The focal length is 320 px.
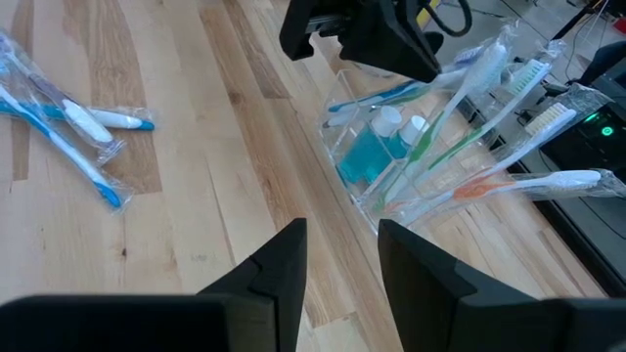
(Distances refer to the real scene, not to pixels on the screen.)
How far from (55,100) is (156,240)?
0.154 m

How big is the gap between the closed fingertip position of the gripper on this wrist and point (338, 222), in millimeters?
215

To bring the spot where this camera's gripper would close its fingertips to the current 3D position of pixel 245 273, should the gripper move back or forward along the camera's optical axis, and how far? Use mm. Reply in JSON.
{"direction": "back", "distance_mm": 42}

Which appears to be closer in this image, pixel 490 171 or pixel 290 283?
pixel 290 283

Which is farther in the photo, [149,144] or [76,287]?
[149,144]

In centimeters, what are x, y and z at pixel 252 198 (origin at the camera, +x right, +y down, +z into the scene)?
(-5.7, 2.0, 30.2)

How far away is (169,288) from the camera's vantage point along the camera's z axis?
0.759 ft

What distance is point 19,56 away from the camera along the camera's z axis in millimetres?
294

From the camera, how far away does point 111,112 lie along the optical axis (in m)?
0.289

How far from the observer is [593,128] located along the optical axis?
2320 mm

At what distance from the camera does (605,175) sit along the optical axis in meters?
0.234

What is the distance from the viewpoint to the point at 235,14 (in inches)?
18.82

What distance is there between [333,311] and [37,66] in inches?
13.95

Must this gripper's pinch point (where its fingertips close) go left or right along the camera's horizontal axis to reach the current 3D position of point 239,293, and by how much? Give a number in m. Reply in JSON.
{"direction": "left", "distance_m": 0.024}

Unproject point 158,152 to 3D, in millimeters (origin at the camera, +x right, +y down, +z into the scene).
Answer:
(-143, -23, 294)

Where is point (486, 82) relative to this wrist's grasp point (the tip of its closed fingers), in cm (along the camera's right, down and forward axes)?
(11.3, -8.6, 11.7)

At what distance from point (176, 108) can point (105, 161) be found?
99 mm

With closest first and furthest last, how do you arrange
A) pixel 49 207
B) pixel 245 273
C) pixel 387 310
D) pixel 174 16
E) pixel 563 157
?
pixel 245 273
pixel 49 207
pixel 387 310
pixel 174 16
pixel 563 157

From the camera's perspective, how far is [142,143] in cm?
29.3

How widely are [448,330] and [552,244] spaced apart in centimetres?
47.9

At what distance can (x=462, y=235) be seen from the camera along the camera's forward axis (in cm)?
37.7

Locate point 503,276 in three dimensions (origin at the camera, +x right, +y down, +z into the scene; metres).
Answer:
(0.218, 0.114, 0.361)

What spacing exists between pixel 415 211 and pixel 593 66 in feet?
11.989

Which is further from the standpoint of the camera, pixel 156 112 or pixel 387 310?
pixel 156 112

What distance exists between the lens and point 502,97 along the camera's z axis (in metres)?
0.263

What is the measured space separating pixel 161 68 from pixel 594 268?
0.602 m

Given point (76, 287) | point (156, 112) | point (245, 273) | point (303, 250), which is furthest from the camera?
point (156, 112)
